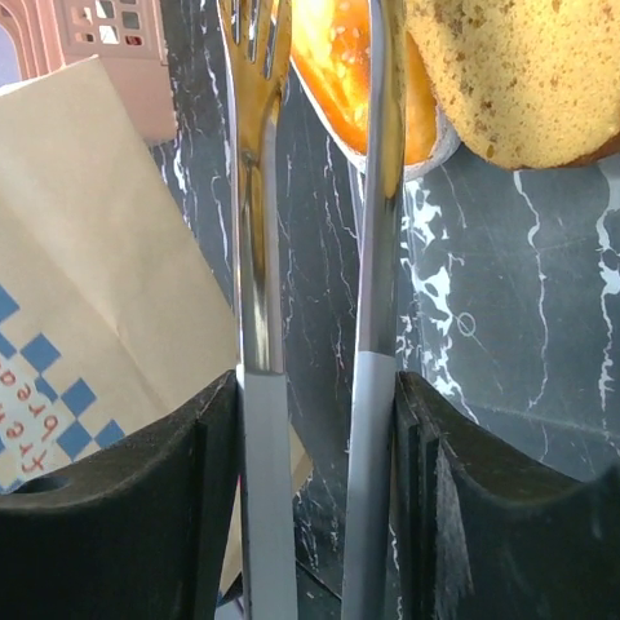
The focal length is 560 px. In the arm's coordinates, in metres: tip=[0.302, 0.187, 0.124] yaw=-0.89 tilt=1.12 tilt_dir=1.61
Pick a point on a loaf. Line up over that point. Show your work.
Loaf: pixel (558, 71)
Where the gripper would land: (575, 314)
Offset right in the picture ≈ 0.020 m, after correcting for the viewing angle (in raw pixels, the point is left of the landing spot)
Offset up in the picture ≈ 0.078 m
Picture right, in the arm's axes = (cos(yaw), sin(yaw)) = (cos(-0.89), sin(-0.89)) = (0.629, -0.777)
Picture up, in the arm's axes = (-sin(yaw), cos(yaw)) = (0.777, 0.629)
Move = offset right × picture right + offset up × picture up = 0.020 × (0.629, -0.777) + 0.078 × (0.777, 0.629) = (0.073, 0.034) m
Target = tip + move = (0.302, 0.187) + (0.073, 0.034) = (0.375, 0.221) m
Length of the move = √(0.073² + 0.034²) = 0.081 m
Lined up to begin with (within 0.02 m)? 0.081 ≥ 0.02, so no
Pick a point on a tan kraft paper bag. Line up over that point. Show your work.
Tan kraft paper bag: pixel (7, 280)
Where the gripper would land: (575, 314)
Offset right in the picture ≈ -0.133 m
Offset up in the picture ≈ 0.007 m
Picture right, in the arm's axes = (cos(yaw), sin(yaw)) = (cos(-0.89), sin(-0.89)) = (0.629, -0.777)
Picture up, in the arm's axes = (-sin(yaw), cos(yaw)) = (0.777, 0.629)
Move = offset right × picture right + offset up × picture up = -0.133 × (0.629, -0.777) + 0.007 × (0.777, 0.629) = (-0.078, 0.108) m
Target = tip + move = (0.302, 0.187) + (-0.078, 0.108) = (0.224, 0.295) m
Length of the move = √((-0.078)² + 0.108²) = 0.133 m
Lined up to begin with (within 0.02 m)? 0.133 ≥ 0.02, so no
